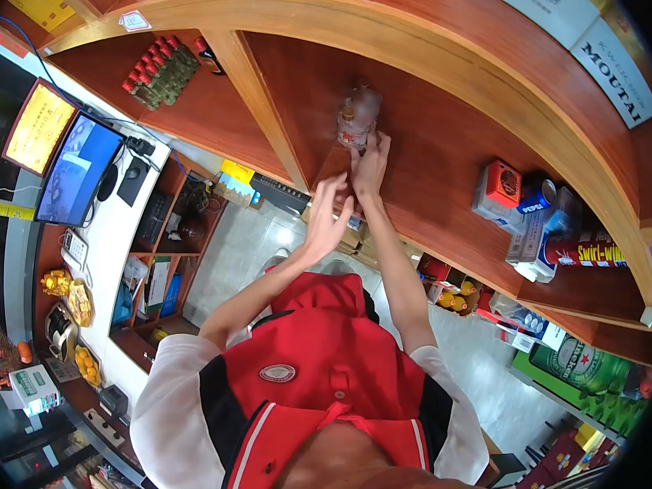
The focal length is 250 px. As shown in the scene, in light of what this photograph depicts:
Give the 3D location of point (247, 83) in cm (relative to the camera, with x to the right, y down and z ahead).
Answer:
(-6.3, -13.5, 17.1)

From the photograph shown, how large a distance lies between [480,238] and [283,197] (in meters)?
0.84

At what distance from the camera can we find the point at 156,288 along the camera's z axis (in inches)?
44.90

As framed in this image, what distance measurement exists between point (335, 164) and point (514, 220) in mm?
470

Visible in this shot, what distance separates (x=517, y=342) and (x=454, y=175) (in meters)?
1.61

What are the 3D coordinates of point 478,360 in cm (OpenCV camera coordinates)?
(119.2, 90.1, 152.1)

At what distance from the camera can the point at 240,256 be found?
1.56 metres

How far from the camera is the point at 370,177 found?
19.10 inches

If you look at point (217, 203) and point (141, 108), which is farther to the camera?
point (217, 203)

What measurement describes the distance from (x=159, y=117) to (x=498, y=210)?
0.99 metres

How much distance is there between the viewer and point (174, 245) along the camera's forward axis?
1.41 m

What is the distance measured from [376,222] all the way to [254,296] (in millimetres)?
271

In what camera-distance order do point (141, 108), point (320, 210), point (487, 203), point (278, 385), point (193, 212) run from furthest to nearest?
1. point (193, 212)
2. point (141, 108)
3. point (487, 203)
4. point (320, 210)
5. point (278, 385)

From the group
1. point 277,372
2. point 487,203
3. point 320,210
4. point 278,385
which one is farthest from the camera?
point 487,203

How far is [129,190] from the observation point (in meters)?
0.81

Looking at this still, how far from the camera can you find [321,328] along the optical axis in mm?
381

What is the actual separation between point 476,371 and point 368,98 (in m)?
1.99

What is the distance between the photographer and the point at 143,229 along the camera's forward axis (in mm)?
889

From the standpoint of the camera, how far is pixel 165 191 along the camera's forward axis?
0.97 metres

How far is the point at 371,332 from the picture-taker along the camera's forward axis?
0.40m

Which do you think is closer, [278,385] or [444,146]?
[278,385]

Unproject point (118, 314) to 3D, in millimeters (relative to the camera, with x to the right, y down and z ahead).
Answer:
(-985, 361, 864)

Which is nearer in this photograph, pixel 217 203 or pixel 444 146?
pixel 444 146
